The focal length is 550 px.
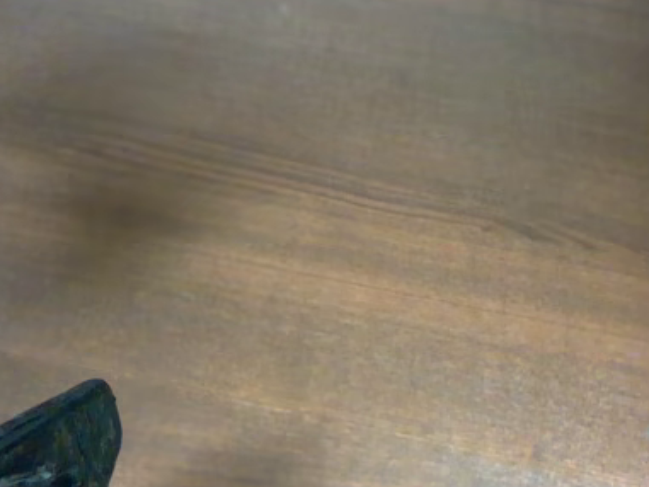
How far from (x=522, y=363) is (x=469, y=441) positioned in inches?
2.95

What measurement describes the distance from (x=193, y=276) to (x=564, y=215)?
1.074 feet

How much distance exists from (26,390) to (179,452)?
12.0 centimetres

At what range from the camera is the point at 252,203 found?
0.488 m

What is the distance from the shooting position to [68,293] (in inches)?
17.89

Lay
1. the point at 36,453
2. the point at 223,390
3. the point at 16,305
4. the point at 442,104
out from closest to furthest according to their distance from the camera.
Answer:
the point at 36,453 < the point at 223,390 < the point at 16,305 < the point at 442,104

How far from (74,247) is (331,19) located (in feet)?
1.111

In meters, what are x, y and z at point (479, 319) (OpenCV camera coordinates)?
(0.127, 0.062, 0.442)

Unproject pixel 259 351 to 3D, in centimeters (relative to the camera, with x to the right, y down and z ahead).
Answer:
(-4.7, 8.2, 43.3)

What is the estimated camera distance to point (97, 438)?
9.6cm

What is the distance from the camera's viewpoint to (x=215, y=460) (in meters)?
0.401

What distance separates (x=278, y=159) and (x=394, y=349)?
20.1cm

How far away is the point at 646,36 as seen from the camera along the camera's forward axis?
582mm

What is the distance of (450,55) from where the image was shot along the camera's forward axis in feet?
1.854

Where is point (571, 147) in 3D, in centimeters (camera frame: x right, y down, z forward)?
(24.2, -9.4, 51.5)

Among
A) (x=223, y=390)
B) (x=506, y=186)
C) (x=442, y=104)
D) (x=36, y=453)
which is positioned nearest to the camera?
(x=36, y=453)

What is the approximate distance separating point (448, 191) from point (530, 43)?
220 millimetres

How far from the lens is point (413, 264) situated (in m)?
0.463

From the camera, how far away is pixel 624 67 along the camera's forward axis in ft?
1.841

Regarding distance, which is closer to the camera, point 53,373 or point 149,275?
point 53,373

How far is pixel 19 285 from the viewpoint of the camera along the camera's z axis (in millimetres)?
458

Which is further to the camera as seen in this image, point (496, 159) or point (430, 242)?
point (496, 159)

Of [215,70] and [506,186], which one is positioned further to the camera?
[215,70]
